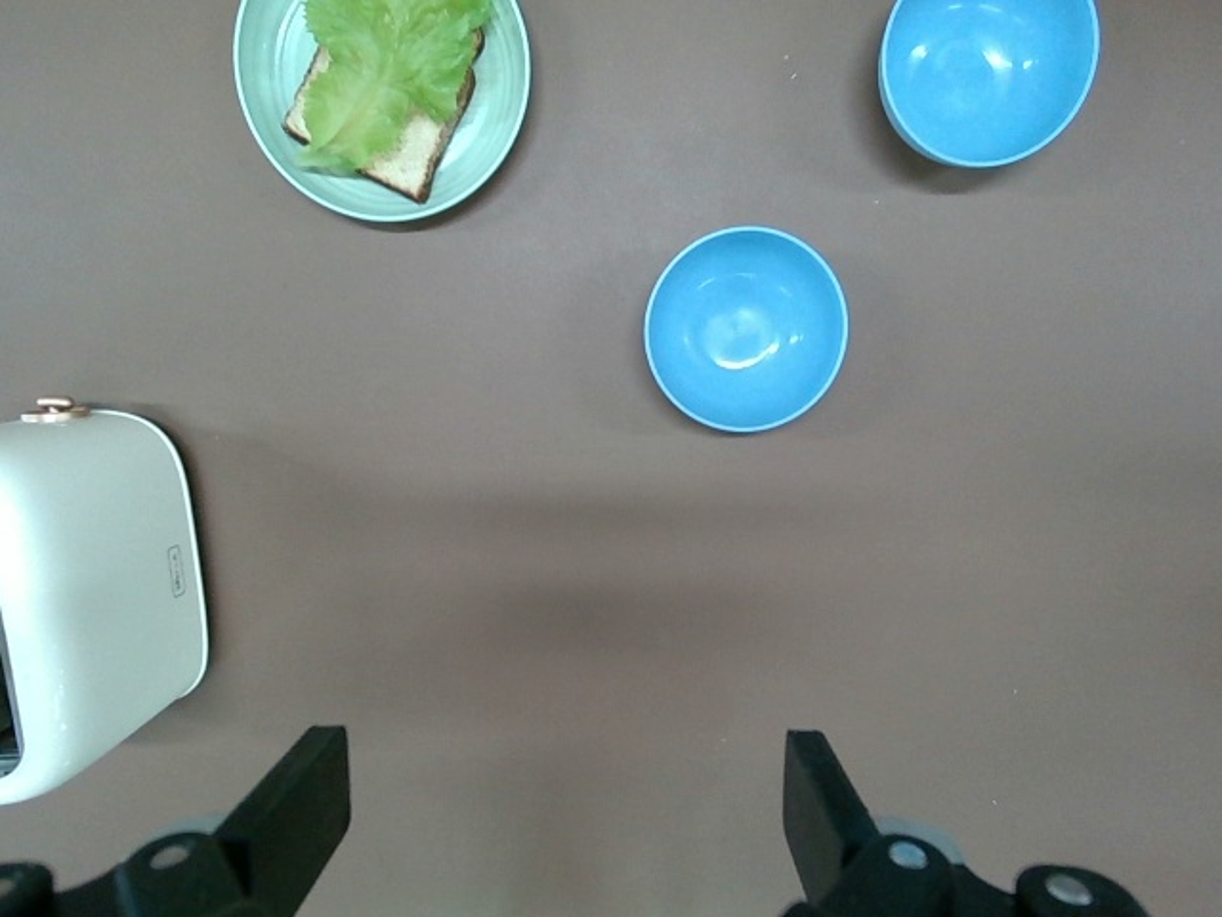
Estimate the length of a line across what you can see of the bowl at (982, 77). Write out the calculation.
Real size ≈ 12.6 cm
Opposite edges: (881, 84), (1091, 84)
Size in pixels = 1091 − 881 = 210 px
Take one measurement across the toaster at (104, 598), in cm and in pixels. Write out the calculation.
Real size ≈ 23.3 cm
Opposite edges: (104, 409), (104, 753)
Size in pixels = 753 − 409 = 344 px
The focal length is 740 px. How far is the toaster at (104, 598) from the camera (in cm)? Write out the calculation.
Distance = focal length × real size ÷ size in pixels = 740 × 23.3 ÷ 344 = 50.1 cm
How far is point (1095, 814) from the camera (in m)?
0.601
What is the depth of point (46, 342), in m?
0.547
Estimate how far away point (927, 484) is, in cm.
55.4
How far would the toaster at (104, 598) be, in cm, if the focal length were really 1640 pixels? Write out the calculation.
Distance = focal length × real size ÷ size in pixels = 1640 × 23.3 ÷ 344 = 111.1 cm
